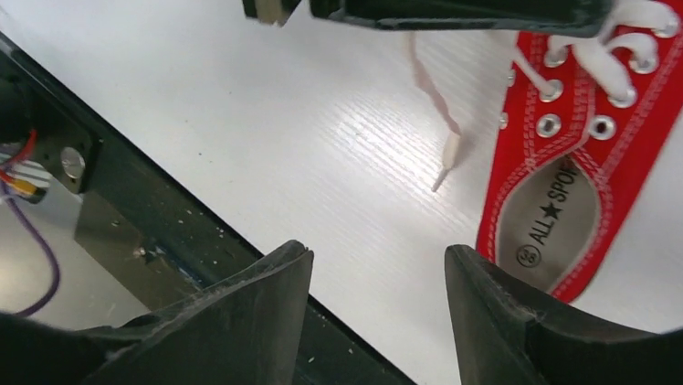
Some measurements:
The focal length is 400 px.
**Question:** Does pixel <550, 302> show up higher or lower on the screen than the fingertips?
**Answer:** lower

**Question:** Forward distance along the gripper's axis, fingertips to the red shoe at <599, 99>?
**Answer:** 5.7 centimeters

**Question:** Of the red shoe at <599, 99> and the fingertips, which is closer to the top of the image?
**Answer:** the red shoe at <599, 99>

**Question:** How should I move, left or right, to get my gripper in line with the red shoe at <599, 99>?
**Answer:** right

